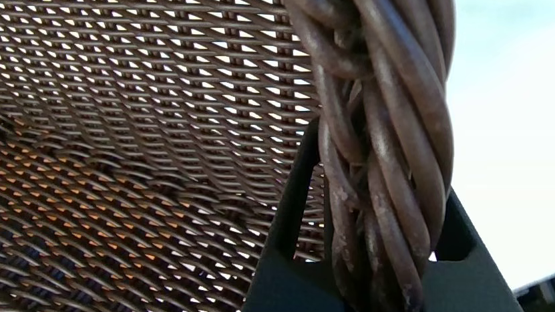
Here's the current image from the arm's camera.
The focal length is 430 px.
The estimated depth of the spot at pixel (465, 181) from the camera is 34.6 centimetres.
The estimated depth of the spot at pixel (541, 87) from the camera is 29.0 centimetres.
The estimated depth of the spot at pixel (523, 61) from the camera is 28.8 centimetres.
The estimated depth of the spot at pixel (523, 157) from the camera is 31.5 centimetres.
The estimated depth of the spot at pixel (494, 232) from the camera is 34.9 centimetres.
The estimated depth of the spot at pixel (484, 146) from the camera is 32.7 centimetres.
